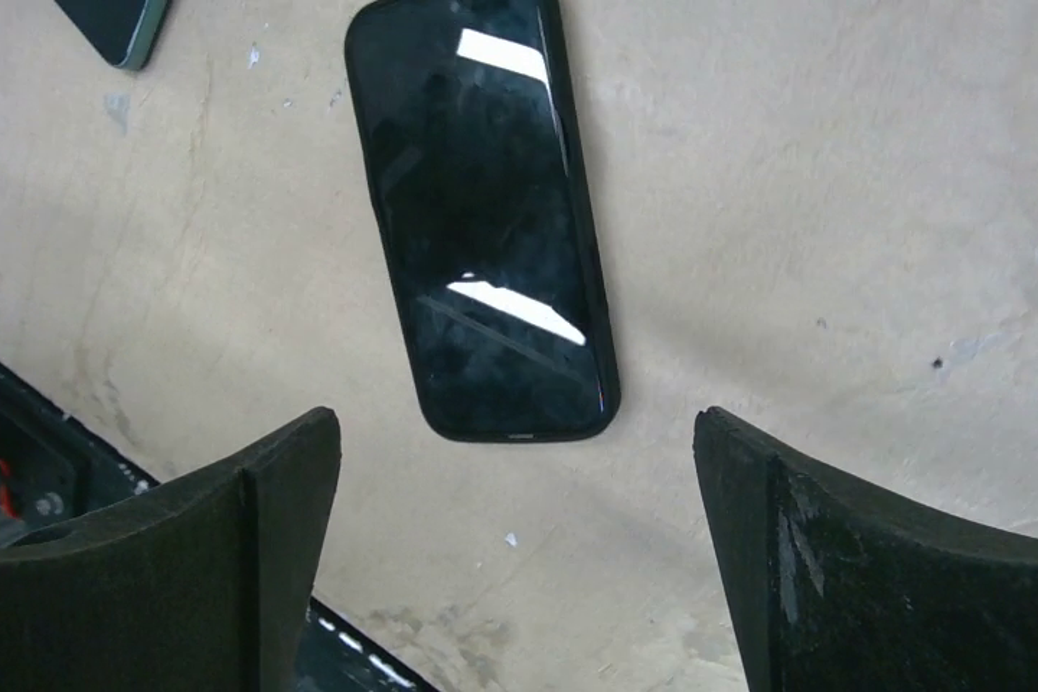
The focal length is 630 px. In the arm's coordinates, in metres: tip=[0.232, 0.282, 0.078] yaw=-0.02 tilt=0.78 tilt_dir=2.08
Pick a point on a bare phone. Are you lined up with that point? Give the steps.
Bare phone: pixel (454, 61)
Going straight down, the gripper lands at: (599, 364)
Gap right in the image ≈ -0.048 m
Gap up in the image ≈ 0.092 m
Image right, in the arm's axes = (cos(yaw), sin(yaw)) = (cos(-0.02), sin(-0.02)) = (1.000, -0.020)
Image up, in the arm's axes = (-sin(yaw), cos(yaw)) = (0.020, 1.000)
Move = gap right * image right + gap up * image up = -0.048 * (1.000, -0.020) + 0.092 * (0.020, 1.000) = (-0.046, 0.093) m
New position = tip + move = (0.232, 0.282) + (-0.046, 0.093) = (0.186, 0.375) m
Length of the move = sqrt((-0.046)^2 + 0.093^2) = 0.104 m
Lined up (within 0.02 m)? 0.104 >= 0.02, so no
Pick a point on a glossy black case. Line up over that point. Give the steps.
Glossy black case: pixel (586, 424)
Going straight down, the gripper lands at: (599, 364)
Gap right in the image ≈ -0.005 m
Gap up in the image ≈ -0.021 m
Image right, in the arm's axes = (cos(yaw), sin(yaw)) = (cos(-0.02), sin(-0.02)) = (1.000, -0.020)
Image up, in the arm's axes = (-sin(yaw), cos(yaw)) = (0.020, 1.000)
Move = gap right * image right + gap up * image up = -0.005 * (1.000, -0.020) + (-0.021) * (0.020, 1.000) = (-0.005, -0.021) m
New position = tip + move = (0.232, 0.282) + (-0.005, -0.021) = (0.227, 0.261) m
Length of the move = sqrt((-0.005)^2 + (-0.021)^2) = 0.022 m
Lined up before the move (within 0.02 m)? 0.022 >= 0.02, so no
